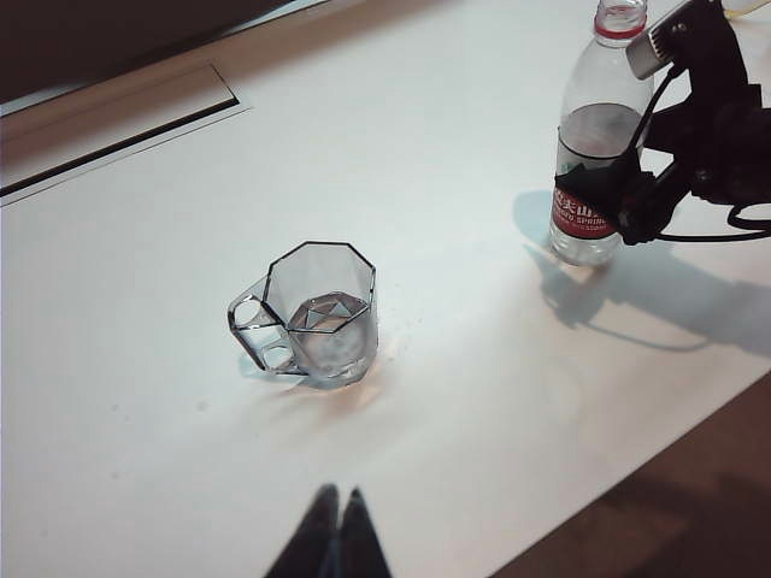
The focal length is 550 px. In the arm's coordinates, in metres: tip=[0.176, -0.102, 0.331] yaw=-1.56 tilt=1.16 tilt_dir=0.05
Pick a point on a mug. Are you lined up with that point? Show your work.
Mug: at (319, 319)
Going straight down, the gripper lands: below the image
Offset right in the image ≈ -0.080 m
Offset up in the image ≈ 0.237 m
Image right, in the arm's axes = (cos(yaw), sin(yaw)) = (cos(-1.56), sin(-1.56)) = (0.011, -1.000)
Image up, in the arm's axes = (-sin(yaw), cos(yaw)) = (1.000, 0.011)
Move = offset right × image right + offset up × image up = -0.080 × (0.011, -1.000) + 0.237 × (1.000, 0.011) = (0.236, 0.083) m
Target = tip + move = (0.176, -0.102) + (0.236, 0.083) = (0.412, -0.019) m
Length of the move = √(0.236² + 0.083²) = 0.250 m
Lined up (within 0.02 m)? 0.250 ≥ 0.02, so no
